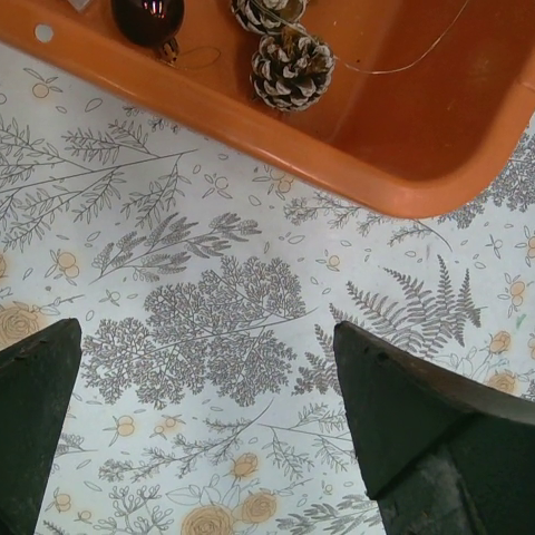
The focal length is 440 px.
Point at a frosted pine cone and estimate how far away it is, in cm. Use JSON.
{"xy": [293, 64], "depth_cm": 22.4}
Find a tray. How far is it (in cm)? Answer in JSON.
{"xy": [407, 144], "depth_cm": 22.1}
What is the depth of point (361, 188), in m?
0.175
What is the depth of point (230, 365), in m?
0.298
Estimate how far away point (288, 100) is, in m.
0.233
